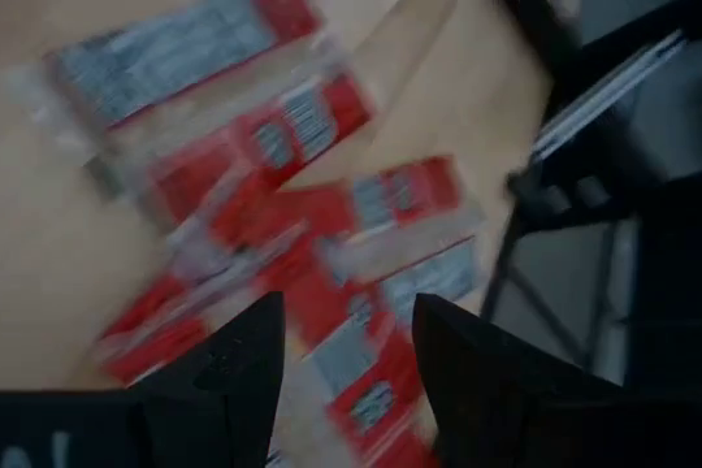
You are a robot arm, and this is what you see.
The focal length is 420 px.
Q1. Does a 3 inches opening suffice to grasp the barcode at (345, 358) across its width?
A1. yes

